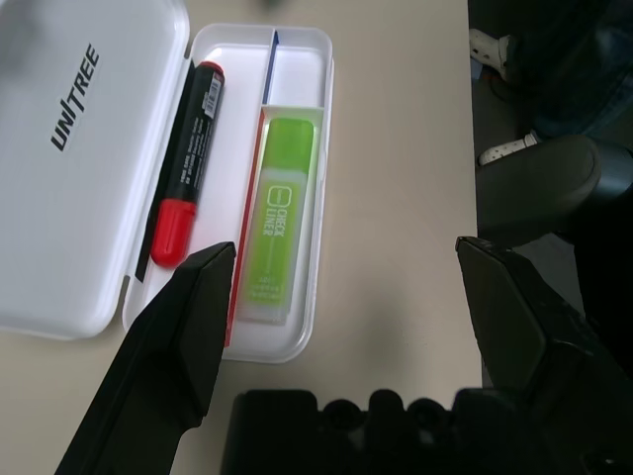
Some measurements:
width (the green highlighter at (267, 284)): 1.0 in
the lid at (91, 68) depth from viewpoint: 7.0 in
the red-capped marker at (176, 213) breadth: 0.6 in
